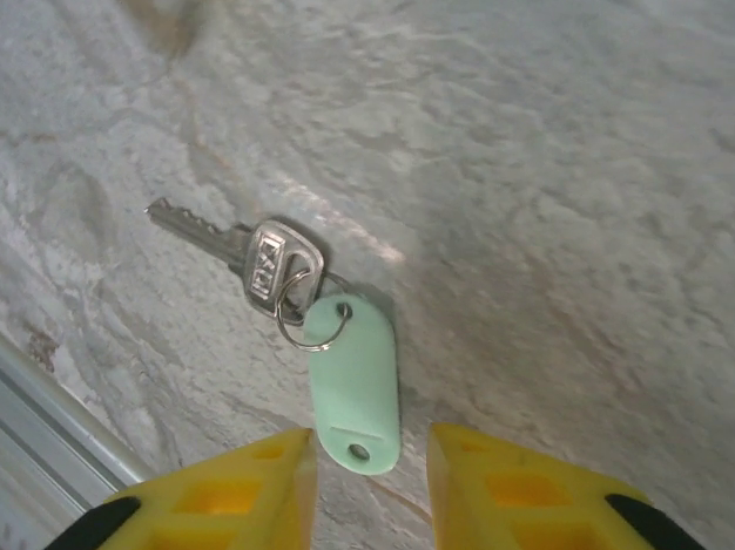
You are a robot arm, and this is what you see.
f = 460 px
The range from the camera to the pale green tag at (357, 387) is 0.103 m.
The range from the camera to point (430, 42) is 0.081 m.
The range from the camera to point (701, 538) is 0.086 m.
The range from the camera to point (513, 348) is 0.091 m.
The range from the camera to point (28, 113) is 0.129 m.
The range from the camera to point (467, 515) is 0.061 m.
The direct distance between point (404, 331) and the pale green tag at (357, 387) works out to 0.017 m.
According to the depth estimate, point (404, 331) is 0.100 m from the camera.
